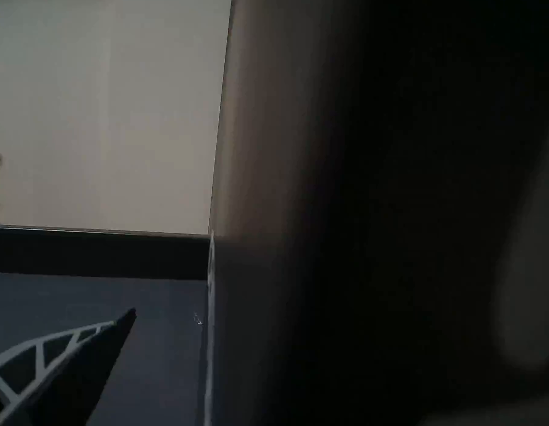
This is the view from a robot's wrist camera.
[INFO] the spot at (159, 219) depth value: 1.38m
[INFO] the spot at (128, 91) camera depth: 1.21m
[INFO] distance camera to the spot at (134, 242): 0.28m
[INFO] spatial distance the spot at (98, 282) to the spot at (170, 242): 0.09m
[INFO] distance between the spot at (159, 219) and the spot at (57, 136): 0.69m
